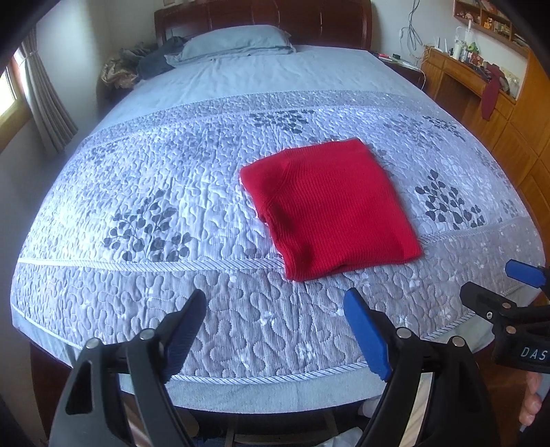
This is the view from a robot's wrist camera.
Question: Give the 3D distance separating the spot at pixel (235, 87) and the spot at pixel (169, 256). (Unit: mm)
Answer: I'd say 724mm.

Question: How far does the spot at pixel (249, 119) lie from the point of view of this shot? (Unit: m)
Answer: Looks like 0.536m.

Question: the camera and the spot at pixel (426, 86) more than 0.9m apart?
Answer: Yes

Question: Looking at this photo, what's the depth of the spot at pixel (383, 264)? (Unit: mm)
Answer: 272mm.

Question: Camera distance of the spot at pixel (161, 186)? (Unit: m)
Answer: 0.390m.

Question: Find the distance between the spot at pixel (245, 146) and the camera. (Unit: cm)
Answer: 46.2cm from the camera.

